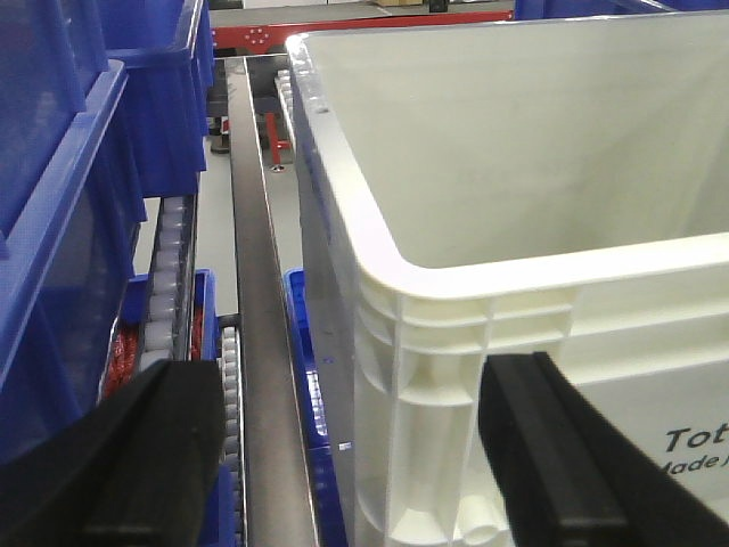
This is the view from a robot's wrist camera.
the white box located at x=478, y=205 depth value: 19.0in
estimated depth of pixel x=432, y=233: 19.4in
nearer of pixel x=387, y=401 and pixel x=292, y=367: pixel x=387, y=401
